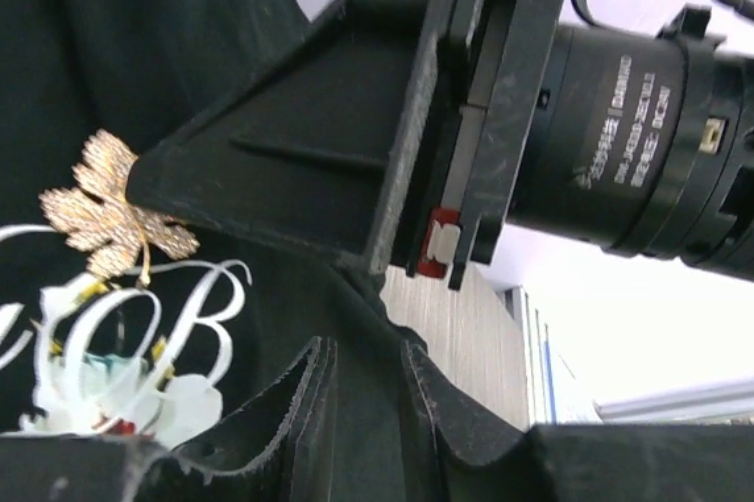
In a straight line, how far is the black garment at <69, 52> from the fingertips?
roughly 124 millimetres
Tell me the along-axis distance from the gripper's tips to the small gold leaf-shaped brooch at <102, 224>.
roughly 25 millimetres
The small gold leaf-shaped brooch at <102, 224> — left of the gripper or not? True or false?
true
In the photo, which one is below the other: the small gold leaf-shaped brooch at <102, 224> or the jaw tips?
the jaw tips
